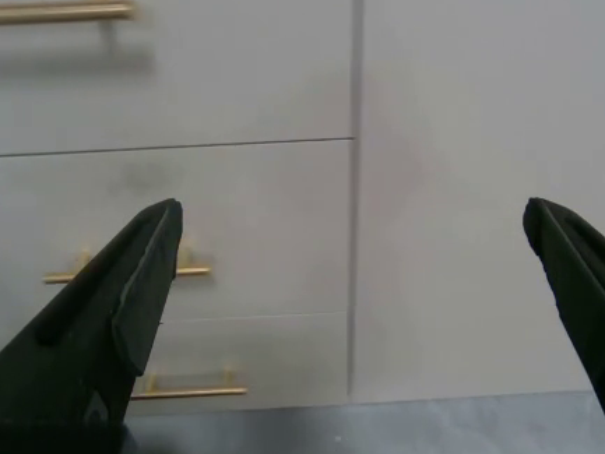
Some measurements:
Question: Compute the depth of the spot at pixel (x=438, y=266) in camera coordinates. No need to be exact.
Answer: 48 centimetres

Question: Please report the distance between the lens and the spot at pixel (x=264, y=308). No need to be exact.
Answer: 52 centimetres

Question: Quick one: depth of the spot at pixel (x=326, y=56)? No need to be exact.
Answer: 31 centimetres

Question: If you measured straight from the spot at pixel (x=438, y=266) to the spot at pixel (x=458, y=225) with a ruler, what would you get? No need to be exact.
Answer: 6 centimetres

